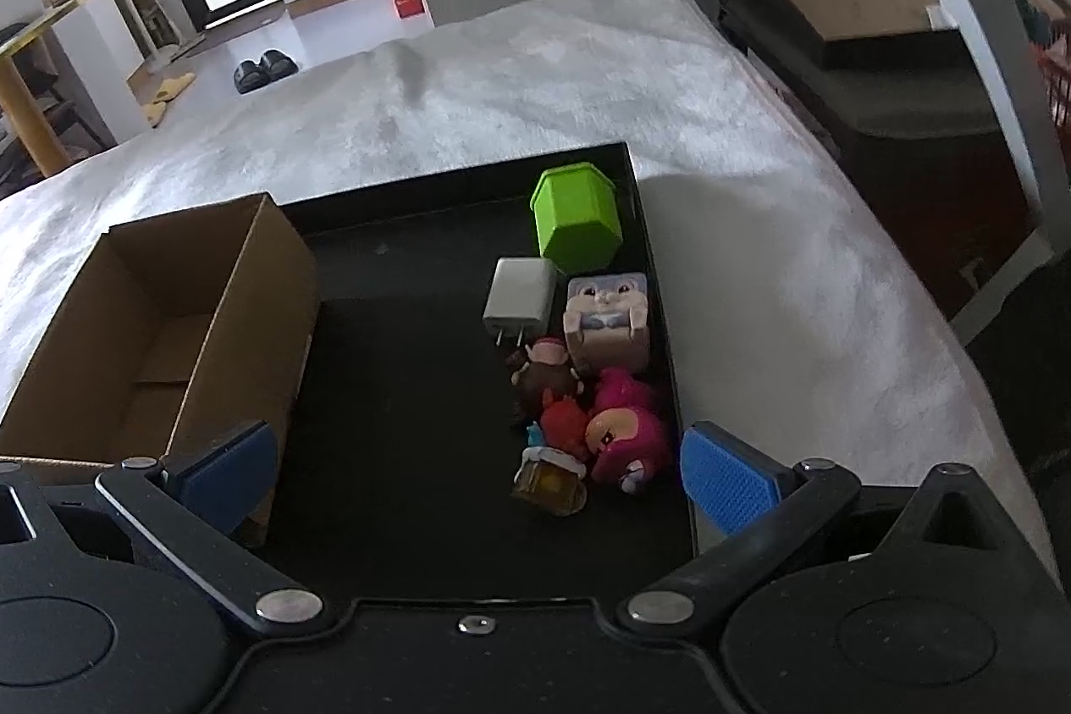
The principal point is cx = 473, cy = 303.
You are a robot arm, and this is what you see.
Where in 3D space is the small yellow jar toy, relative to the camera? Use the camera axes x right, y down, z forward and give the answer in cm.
(3.1, 8.9, 25.7)

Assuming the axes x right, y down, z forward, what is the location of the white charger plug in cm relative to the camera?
(2.4, 1.4, 33.7)

